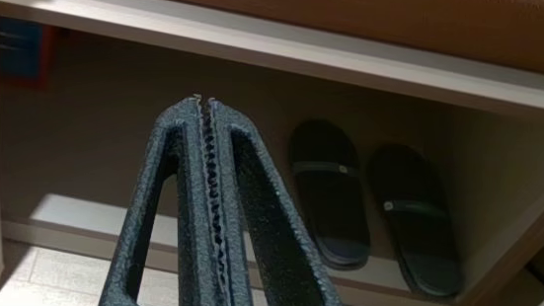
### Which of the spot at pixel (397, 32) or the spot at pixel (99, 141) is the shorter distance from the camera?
the spot at pixel (397, 32)

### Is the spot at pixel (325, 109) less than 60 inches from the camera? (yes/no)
yes

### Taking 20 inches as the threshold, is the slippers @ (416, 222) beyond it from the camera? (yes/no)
yes

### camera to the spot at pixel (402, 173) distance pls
~41.1 inches

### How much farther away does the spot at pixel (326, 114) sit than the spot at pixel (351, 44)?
~17.4 inches

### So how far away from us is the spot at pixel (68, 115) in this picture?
~38.9 inches

